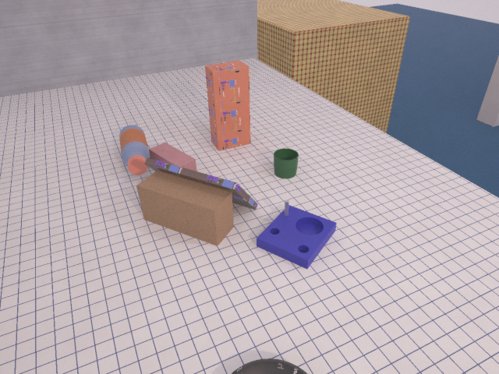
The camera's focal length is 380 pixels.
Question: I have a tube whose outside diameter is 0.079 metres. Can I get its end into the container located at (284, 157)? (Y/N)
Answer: N.

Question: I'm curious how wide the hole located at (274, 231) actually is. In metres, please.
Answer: 0.012

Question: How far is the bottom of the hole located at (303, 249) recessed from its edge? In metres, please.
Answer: 0.009

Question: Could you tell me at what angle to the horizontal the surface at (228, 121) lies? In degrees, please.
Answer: 90

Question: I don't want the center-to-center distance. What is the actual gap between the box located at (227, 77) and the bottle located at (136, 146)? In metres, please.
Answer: 0.117

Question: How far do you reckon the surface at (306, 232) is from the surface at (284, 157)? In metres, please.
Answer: 0.172

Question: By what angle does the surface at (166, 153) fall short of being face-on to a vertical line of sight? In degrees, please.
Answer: 1

